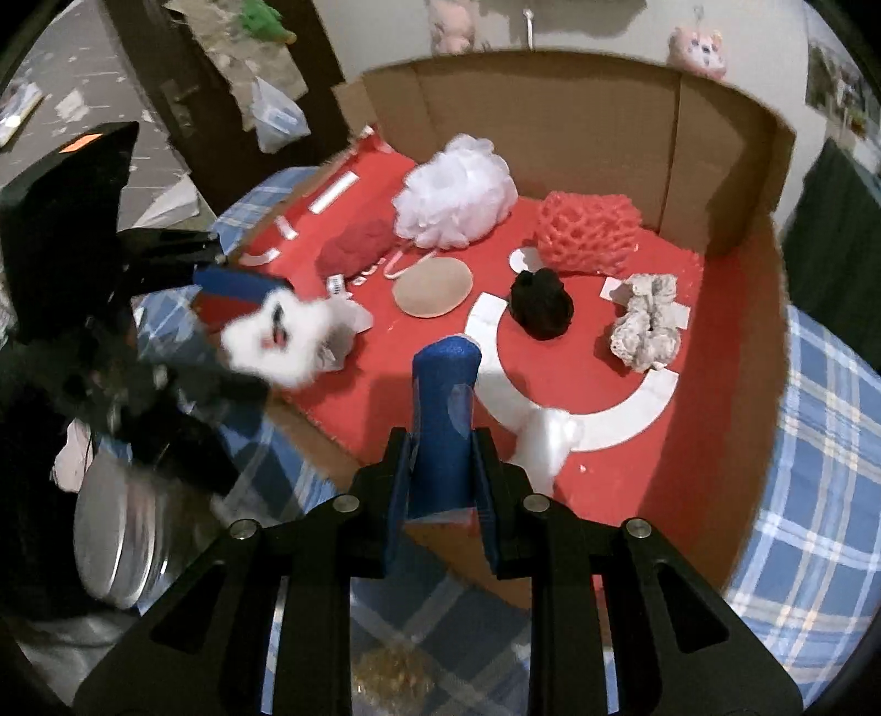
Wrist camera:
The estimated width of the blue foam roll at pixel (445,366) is 0.8 inches.
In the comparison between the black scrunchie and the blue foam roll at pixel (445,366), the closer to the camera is the blue foam roll.
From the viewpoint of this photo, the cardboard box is 5.7 inches away.
